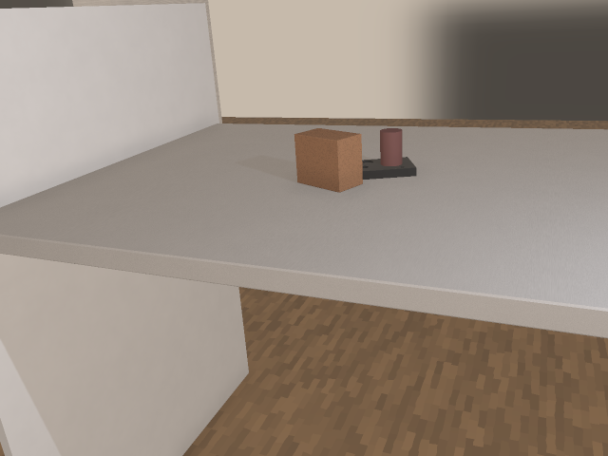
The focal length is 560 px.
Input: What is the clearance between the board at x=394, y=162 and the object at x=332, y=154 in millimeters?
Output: 13 mm
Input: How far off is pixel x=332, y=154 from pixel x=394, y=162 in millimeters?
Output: 131 mm
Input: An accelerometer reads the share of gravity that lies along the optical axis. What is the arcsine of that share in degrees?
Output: 21 deg
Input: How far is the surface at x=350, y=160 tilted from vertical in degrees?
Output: 0 deg
